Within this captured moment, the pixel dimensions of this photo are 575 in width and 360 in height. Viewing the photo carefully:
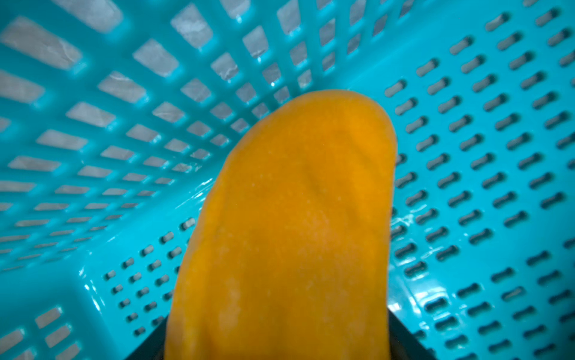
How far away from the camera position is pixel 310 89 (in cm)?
8.7

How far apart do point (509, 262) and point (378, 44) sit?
0.104 m

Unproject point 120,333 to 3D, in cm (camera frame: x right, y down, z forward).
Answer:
(-9.6, 8.8, 12.0)

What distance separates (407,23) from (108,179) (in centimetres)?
12.6

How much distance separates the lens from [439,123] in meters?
0.088

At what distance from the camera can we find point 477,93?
8.5 cm

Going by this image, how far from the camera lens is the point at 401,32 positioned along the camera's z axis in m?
0.083

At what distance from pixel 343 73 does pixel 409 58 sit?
2.9 cm

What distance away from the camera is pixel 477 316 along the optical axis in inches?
3.61

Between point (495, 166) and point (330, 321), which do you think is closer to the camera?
point (330, 321)

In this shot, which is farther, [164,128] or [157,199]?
[157,199]

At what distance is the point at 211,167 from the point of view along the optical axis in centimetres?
10.0

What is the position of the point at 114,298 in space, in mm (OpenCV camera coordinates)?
(-99, 68, 120)

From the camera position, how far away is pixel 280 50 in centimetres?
6.1

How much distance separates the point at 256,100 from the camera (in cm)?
7.5

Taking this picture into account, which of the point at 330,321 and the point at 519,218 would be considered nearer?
the point at 330,321

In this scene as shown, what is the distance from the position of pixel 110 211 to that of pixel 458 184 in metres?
0.153

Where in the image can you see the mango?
(290, 234)
